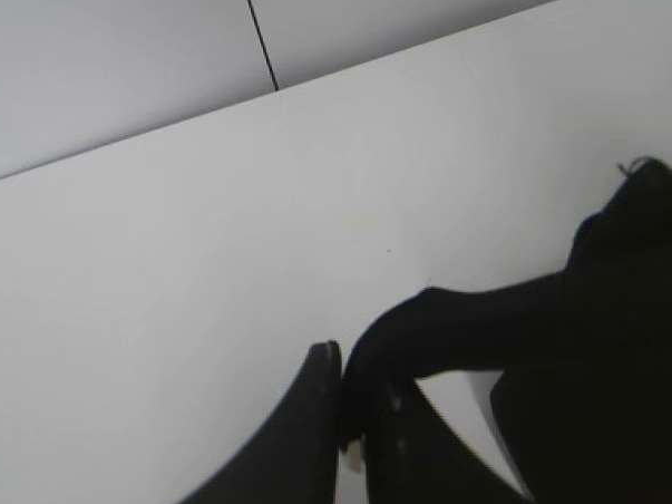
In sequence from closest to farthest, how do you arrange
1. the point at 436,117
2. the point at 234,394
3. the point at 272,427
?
the point at 272,427, the point at 234,394, the point at 436,117

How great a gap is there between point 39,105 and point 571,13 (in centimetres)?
41.8

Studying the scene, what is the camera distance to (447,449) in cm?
7.9

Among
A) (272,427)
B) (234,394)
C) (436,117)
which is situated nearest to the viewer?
(272,427)

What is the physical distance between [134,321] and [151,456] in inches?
3.16

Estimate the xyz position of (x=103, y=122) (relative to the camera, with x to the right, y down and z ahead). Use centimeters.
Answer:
(-17.9, -10.0, 42.4)

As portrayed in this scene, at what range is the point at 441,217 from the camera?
33.6 cm

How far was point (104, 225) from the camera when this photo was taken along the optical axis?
367mm

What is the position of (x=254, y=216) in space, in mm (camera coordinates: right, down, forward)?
(-52, -23, 352)

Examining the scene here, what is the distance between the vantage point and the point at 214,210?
360 mm

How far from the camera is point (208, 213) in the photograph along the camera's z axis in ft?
1.178

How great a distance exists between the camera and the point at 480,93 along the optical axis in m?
0.400

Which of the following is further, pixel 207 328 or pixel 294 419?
pixel 207 328

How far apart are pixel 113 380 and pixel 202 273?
0.248 feet

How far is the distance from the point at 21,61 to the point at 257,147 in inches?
6.47

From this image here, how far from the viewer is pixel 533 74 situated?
0.406 metres

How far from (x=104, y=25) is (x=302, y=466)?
383 millimetres

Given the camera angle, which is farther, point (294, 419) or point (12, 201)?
point (12, 201)

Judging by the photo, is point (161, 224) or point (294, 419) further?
point (161, 224)

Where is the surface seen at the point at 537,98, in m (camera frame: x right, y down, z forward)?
(0.144, -0.110, 0.389)

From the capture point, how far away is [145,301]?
0.326 metres

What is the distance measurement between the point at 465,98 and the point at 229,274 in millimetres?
215

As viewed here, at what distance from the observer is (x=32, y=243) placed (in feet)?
1.207
